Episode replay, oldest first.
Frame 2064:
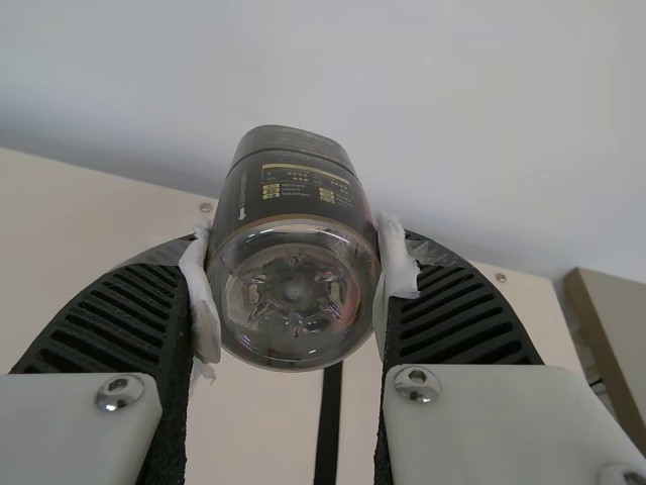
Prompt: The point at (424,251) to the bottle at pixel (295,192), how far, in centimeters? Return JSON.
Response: {"estimate_cm": 4.0}

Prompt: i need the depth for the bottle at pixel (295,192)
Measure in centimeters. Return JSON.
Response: {"estimate_cm": 11.4}

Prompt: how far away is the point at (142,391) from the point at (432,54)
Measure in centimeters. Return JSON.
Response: {"estimate_cm": 40.9}

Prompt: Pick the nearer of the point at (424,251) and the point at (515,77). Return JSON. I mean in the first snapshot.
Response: {"estimate": "point at (424,251)"}

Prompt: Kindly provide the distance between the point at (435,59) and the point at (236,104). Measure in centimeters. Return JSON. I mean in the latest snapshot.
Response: {"estimate_cm": 21.7}

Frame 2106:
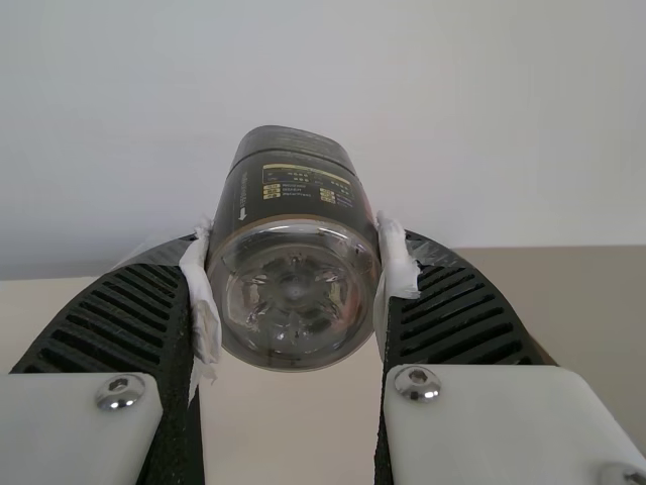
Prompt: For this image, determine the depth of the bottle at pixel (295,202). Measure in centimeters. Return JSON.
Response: {"estimate_cm": 11.1}

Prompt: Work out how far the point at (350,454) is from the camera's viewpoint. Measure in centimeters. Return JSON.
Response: {"estimate_cm": 29.5}

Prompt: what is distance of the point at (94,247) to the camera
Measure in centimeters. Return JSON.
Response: {"estimate_cm": 42.3}

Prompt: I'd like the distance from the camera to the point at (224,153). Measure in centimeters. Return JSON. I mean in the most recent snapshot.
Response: {"estimate_cm": 41.3}

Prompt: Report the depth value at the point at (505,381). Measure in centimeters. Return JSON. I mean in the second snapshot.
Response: {"estimate_cm": 6.5}

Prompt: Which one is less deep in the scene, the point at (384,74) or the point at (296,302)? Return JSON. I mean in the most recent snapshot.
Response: {"estimate": "point at (296,302)"}

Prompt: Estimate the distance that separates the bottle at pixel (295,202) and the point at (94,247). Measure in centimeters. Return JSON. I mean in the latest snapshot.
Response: {"estimate_cm": 39.3}

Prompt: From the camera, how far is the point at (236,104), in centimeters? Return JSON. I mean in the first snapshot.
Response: {"estimate_cm": 44.3}

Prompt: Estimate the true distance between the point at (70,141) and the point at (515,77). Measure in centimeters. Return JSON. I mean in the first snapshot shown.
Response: {"estimate_cm": 52.1}

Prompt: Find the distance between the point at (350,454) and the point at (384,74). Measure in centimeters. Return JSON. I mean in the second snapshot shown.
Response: {"estimate_cm": 35.8}

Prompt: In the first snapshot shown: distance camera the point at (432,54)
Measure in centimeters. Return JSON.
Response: {"estimate_cm": 38.8}

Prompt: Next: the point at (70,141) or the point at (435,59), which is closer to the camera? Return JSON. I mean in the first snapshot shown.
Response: {"estimate": "point at (435,59)"}

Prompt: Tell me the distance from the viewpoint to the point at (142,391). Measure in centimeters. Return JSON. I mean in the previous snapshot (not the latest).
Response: {"estimate_cm": 6.3}

